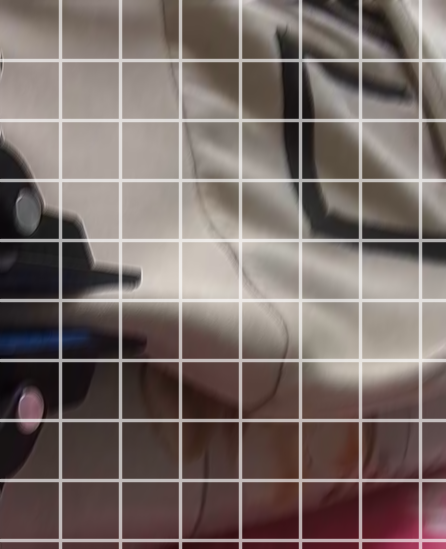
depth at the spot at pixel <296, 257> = 0.19m.
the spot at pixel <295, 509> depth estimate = 0.17m.
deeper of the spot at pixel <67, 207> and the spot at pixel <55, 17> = The spot at pixel <55, 17>.
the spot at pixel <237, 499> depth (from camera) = 0.15m.
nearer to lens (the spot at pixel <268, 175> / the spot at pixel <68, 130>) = The spot at pixel <68, 130>.
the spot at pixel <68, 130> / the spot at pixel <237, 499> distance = 0.15m.
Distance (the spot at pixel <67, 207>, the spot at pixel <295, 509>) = 0.14m.
